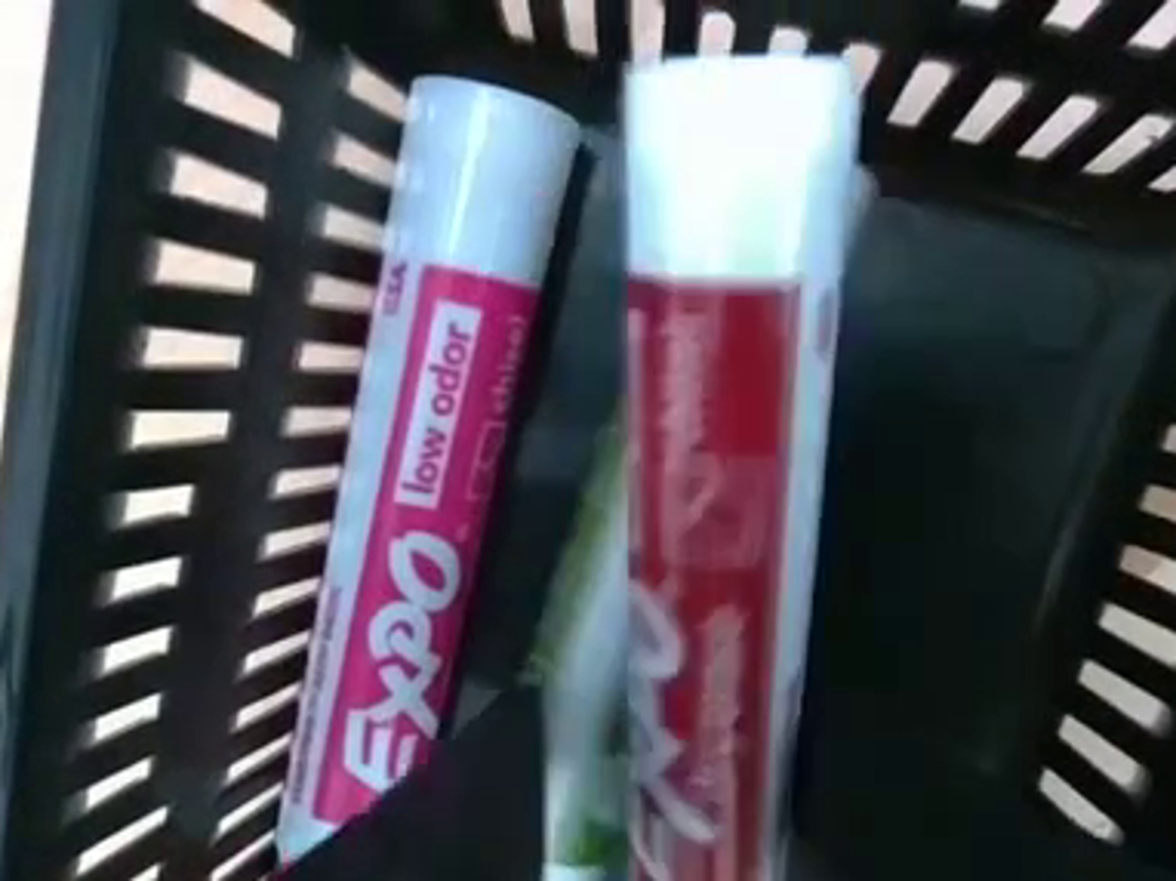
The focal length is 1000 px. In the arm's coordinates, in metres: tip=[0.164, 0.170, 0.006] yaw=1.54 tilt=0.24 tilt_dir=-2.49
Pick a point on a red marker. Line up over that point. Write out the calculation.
Red marker: pixel (709, 586)
Where the gripper would land: (677, 738)
Error right in the image ≈ 0.004 m
Error up in the image ≈ 0.020 m
Image right, in the arm's axes = (cos(yaw), sin(yaw)) = (cos(1.54), sin(1.54)) = (0.031, 1.000)
Image up, in the arm's axes = (-sin(yaw), cos(yaw)) = (-1.000, 0.031)
Move = error right * image right + error up * image up = 0.004 * (0.031, 1.000) + 0.020 * (-1.000, 0.031) = (-0.020, 0.005) m
New position = tip + move = (0.164, 0.170) + (-0.020, 0.005) = (0.144, 0.175) m
Distance to move = sqrt((-0.020)^2 + 0.005^2) = 0.021 m
Lined up before moving (within 0.02 m)? 0.021 >= 0.02, so no
